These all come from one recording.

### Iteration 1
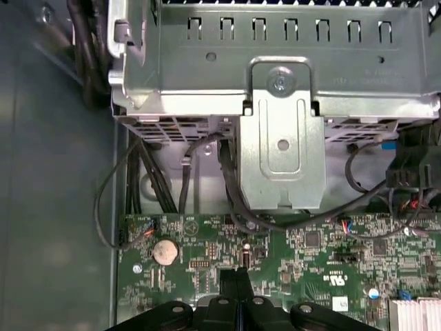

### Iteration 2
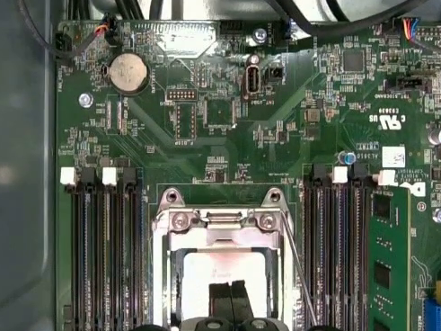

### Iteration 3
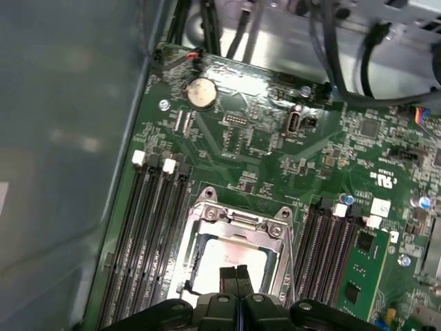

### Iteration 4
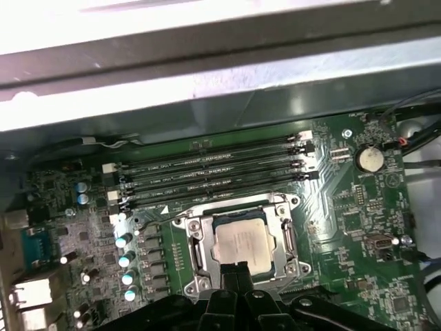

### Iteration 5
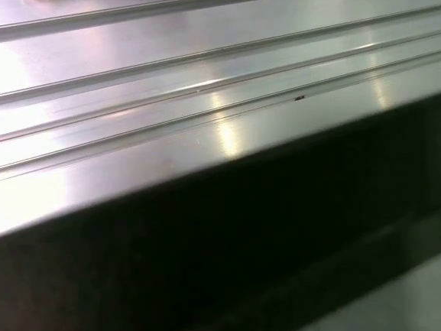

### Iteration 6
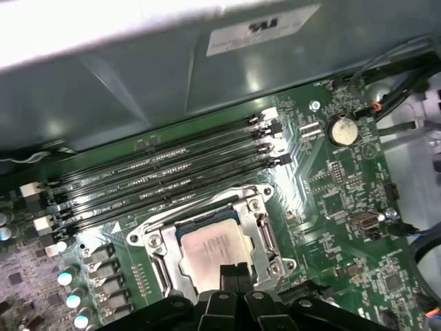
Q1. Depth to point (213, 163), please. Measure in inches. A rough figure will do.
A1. 7

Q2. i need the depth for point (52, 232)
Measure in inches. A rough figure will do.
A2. 6

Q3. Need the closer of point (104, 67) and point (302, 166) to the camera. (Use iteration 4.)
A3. point (104, 67)

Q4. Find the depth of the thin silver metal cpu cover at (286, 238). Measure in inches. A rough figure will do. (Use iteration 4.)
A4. 8

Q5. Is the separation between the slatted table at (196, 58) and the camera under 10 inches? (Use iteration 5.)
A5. Yes

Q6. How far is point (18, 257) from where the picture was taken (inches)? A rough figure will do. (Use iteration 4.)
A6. 8

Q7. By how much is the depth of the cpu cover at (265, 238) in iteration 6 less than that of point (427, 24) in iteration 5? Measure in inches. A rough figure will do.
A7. 3

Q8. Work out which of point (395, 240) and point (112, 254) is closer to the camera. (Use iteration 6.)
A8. point (112, 254)

